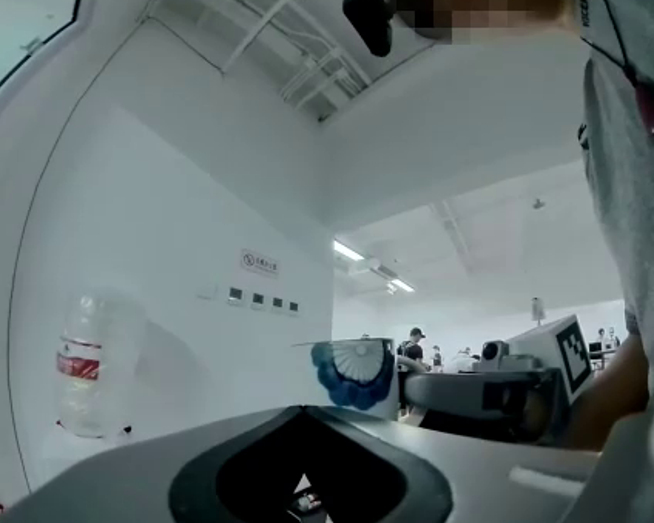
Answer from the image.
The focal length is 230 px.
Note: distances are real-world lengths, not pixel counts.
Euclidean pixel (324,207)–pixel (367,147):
2.0ft
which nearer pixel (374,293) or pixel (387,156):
pixel (387,156)
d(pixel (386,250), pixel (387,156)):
9.9ft
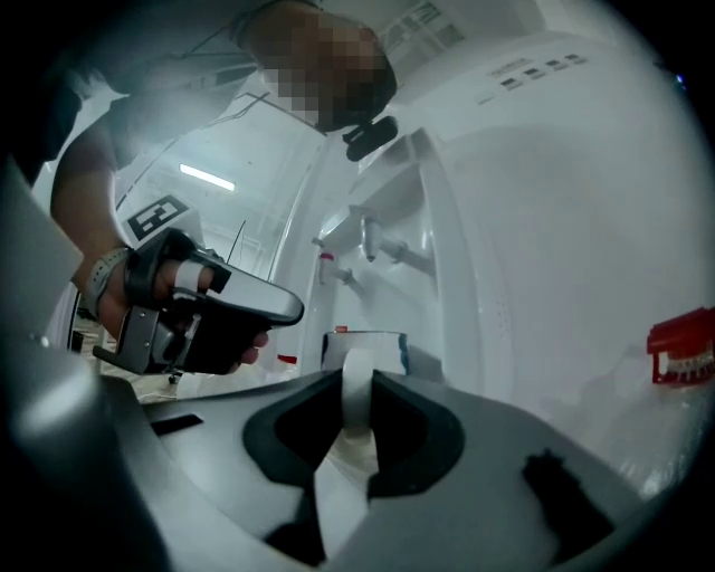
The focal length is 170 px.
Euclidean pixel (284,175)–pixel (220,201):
5.5ft
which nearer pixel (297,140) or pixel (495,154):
pixel (495,154)
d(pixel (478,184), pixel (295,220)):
2.7ft
